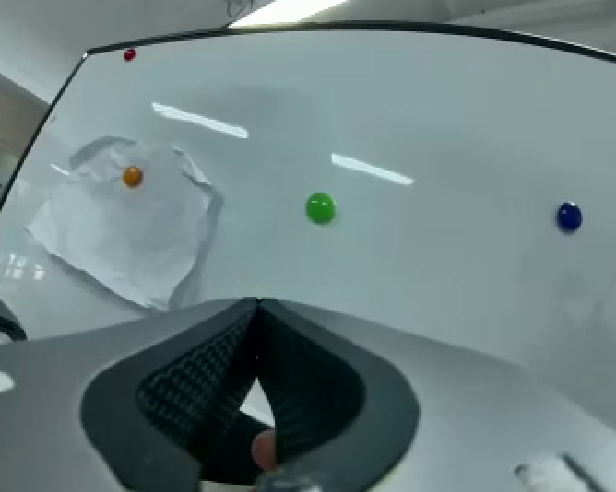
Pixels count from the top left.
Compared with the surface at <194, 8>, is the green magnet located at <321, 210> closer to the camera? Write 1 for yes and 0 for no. 1
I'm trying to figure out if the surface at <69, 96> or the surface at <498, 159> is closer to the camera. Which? The surface at <498, 159>.
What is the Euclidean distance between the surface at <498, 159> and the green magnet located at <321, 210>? 204 mm.
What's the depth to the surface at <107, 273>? 288 mm.
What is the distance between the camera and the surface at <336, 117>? 309 mm.
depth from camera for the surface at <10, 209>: 367 mm.
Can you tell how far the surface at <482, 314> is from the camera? 252 mm.
